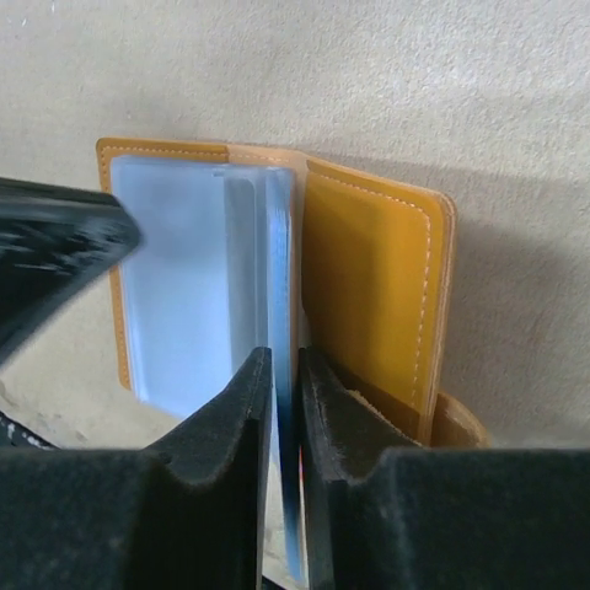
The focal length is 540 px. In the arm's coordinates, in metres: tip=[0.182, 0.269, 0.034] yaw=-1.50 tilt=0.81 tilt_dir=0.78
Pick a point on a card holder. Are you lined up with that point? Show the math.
Card holder: at (379, 224)
Spot straight below the gripper: (332, 330)
Offset right in the image ~ 0.026 m
Offset up in the image ~ 0.039 m
Image right, in the arm's axes = (cos(yaw), sin(yaw)) = (cos(-1.50), sin(-1.50)) = (0.071, -0.997)
Image up, in the arm's axes = (-sin(yaw), cos(yaw)) = (0.997, 0.071)
Move = offset right * image right + offset up * image up = 0.026 * (0.071, -0.997) + 0.039 * (0.997, 0.071) = (0.041, -0.023) m
Target = tip + move = (0.182, 0.269) + (0.041, -0.023) = (0.223, 0.246) m
Length of the move = sqrt(0.041**2 + (-0.023)**2) = 0.047 m
Lined up (within 0.02 m)? 0.047 >= 0.02, so no
